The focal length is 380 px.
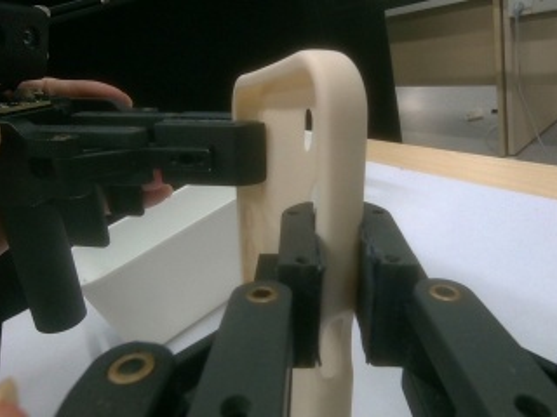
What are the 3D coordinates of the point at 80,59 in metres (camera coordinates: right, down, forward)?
(-0.430, -0.325, 0.845)

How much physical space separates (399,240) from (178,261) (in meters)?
0.276

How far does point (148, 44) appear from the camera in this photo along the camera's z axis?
907mm

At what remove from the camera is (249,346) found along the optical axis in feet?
0.178

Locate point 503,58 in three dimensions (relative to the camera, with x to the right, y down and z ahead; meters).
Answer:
(0.922, -0.616, 1.490)

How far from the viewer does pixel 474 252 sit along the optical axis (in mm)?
323

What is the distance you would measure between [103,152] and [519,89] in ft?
6.130

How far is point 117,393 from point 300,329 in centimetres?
3.6

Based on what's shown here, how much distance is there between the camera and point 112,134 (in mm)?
135

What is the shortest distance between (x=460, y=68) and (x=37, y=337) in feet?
5.904

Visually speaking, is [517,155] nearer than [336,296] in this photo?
No

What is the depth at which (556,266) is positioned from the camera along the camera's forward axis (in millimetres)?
280

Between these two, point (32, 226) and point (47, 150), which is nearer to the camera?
point (47, 150)

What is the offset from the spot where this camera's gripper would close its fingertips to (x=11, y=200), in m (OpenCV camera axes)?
(-0.110, -0.009, 0.028)

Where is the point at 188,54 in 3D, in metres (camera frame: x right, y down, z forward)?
(-0.223, -0.386, 0.957)

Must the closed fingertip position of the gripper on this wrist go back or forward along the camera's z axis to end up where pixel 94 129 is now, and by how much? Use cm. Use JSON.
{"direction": "forward", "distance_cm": 2.7}

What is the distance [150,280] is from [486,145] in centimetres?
192.0

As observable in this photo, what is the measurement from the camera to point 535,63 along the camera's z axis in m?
1.434

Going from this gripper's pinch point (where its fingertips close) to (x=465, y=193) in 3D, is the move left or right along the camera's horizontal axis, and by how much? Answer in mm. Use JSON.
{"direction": "right", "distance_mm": 188}

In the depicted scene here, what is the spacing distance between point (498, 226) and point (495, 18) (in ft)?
4.902

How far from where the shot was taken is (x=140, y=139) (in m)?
0.137

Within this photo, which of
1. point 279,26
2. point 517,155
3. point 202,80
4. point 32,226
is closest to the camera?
point 32,226

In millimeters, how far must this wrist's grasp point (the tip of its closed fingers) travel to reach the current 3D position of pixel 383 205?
338

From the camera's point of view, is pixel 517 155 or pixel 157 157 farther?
pixel 517 155

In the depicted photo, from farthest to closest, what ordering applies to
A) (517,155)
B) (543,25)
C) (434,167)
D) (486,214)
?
(517,155), (543,25), (434,167), (486,214)

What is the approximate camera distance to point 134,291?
319 millimetres

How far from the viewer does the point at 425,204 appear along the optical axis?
40.9 centimetres
